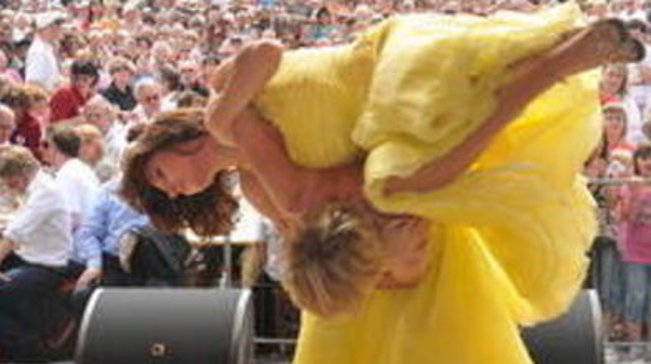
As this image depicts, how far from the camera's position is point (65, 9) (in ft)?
103

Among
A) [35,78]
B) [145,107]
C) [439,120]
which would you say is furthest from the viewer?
[35,78]

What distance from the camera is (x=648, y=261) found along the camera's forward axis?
8704 mm

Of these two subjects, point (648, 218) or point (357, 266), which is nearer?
point (357, 266)

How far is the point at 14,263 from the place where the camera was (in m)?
9.20

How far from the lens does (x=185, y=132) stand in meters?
4.04

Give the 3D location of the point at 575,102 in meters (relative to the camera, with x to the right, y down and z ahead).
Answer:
(0.65, -0.21, 3.91)

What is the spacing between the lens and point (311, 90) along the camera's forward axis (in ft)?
12.7

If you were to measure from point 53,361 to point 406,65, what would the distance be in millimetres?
5947

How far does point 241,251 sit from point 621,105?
335 centimetres

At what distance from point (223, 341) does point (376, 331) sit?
9.01 ft

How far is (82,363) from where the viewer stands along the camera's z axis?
22.8ft

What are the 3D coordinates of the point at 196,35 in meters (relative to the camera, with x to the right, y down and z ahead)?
(-1.82, -2.06, 21.34)

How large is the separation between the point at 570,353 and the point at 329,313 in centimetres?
313

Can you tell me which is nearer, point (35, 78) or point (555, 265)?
point (555, 265)

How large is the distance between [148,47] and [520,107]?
645 inches

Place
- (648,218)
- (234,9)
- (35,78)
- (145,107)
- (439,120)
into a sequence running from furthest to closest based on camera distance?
(234,9), (35,78), (145,107), (648,218), (439,120)

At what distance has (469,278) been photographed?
13.9ft

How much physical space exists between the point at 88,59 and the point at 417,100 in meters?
10.7

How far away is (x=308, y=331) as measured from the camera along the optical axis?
14.0 feet

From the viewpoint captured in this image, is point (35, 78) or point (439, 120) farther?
point (35, 78)

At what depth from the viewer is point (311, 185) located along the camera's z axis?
397 cm

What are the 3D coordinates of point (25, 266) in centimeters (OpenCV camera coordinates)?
(-178, 50, 906)
